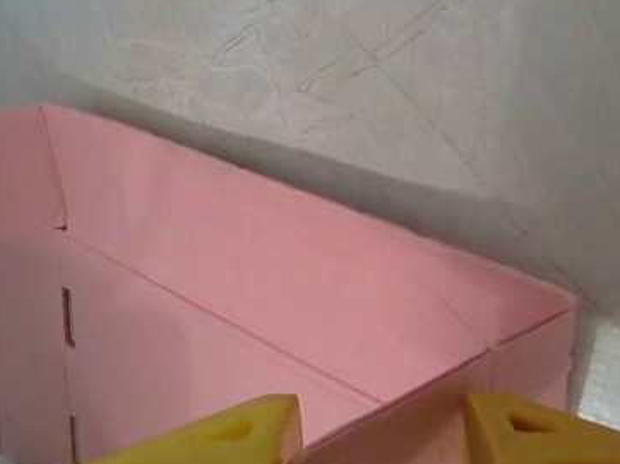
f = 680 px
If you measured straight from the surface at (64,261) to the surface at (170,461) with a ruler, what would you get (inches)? I get 5.5 in.
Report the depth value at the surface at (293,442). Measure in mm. About 91 mm from the camera.
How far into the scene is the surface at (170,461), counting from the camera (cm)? About 7.6 cm.
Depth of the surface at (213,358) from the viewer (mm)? Looks like 168 mm.
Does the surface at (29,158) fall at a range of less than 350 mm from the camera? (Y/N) Y
